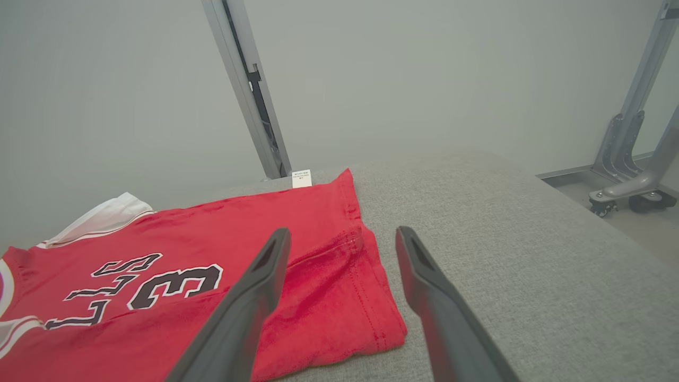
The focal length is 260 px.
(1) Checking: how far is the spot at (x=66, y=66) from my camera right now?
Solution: 50.9 centimeters
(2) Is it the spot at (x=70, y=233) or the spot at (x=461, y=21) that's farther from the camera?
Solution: the spot at (x=461, y=21)
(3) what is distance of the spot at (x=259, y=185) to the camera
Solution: 42.0 centimeters
